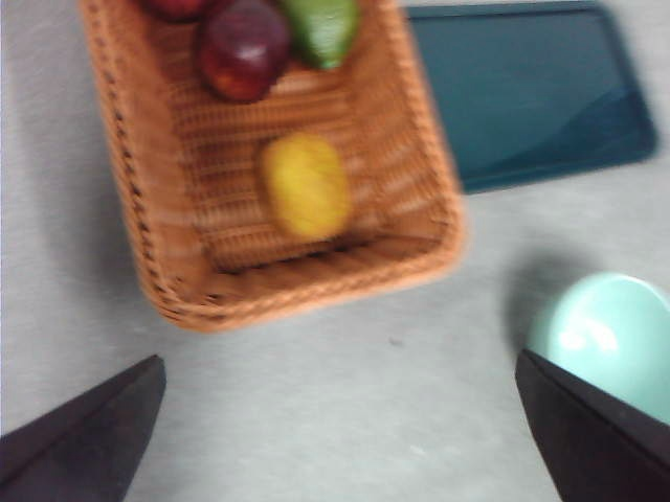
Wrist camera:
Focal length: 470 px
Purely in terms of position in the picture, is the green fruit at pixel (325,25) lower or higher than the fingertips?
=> higher
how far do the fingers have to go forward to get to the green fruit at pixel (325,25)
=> 9.6 inches
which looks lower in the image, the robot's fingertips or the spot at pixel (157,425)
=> the spot at pixel (157,425)
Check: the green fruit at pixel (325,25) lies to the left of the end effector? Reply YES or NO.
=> YES
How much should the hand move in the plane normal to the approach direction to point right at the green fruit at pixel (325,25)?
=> left 0.5 inches, then up 4.0 inches
